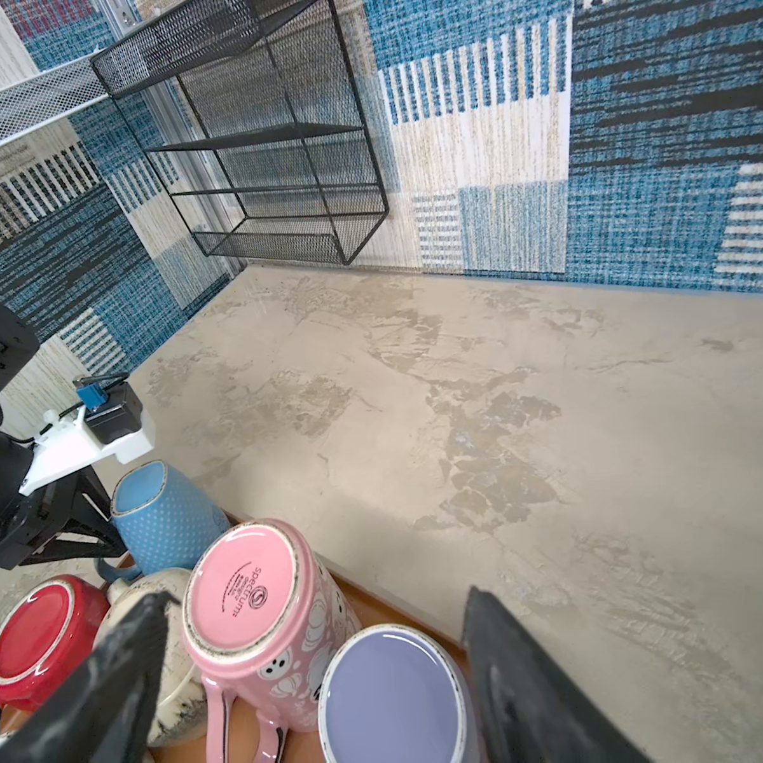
> To push the blue mug at (170, 522) off the farther of the photo's left and right edges, which side of it do I poke, right or left?
left
> If a sensor reports each object's distance from the lens in meters, which reading would be higher, the blue mug at (170, 522) or the tall pink ghost-printed mug at (271, 621)?
the blue mug
